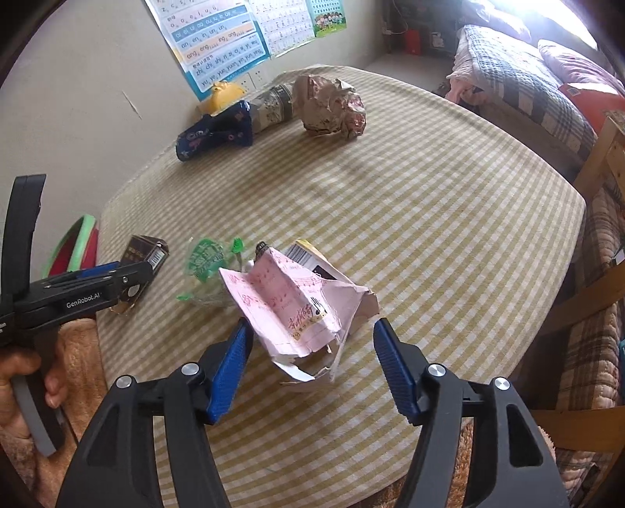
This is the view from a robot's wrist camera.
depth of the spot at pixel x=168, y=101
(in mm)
501 millimetres

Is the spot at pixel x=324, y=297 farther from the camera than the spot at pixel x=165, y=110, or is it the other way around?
the spot at pixel x=165, y=110

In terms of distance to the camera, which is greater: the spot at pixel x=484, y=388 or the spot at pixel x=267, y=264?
the spot at pixel x=267, y=264

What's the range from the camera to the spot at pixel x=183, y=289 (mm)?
186 millimetres

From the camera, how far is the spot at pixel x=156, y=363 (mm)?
159 millimetres

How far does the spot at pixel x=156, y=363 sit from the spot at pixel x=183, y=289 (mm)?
71 millimetres

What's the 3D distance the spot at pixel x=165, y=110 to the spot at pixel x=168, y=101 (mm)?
33 millimetres

